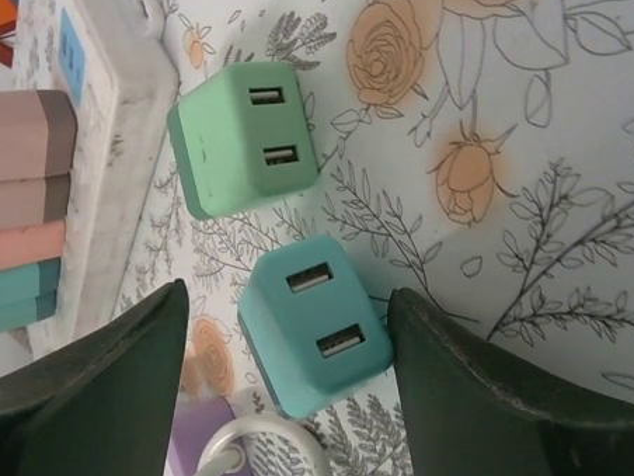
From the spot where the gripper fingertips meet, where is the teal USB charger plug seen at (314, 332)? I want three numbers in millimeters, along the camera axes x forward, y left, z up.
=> (-9, -7, -7)
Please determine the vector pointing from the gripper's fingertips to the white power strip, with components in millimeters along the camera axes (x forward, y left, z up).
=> (70, 68, 80)
